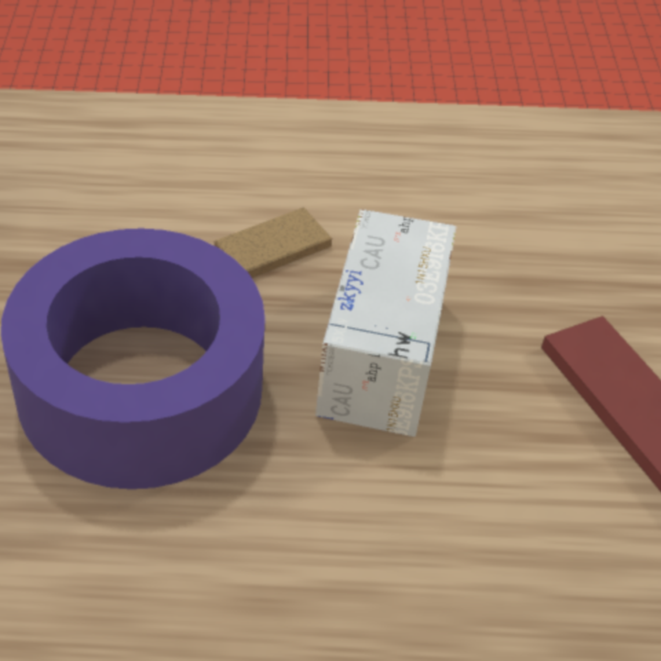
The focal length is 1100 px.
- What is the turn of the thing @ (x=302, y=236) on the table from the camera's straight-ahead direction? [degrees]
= 53
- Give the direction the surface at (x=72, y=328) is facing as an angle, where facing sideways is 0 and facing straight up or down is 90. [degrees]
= 0
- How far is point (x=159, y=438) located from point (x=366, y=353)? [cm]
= 9
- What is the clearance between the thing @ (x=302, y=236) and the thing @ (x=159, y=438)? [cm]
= 3
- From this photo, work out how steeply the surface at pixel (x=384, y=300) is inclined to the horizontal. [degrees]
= 0
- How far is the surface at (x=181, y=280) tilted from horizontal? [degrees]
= 90
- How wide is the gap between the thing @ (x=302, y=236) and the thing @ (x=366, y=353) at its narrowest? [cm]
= 3
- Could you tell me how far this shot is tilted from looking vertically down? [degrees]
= 43
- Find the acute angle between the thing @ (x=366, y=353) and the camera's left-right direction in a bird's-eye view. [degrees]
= 79
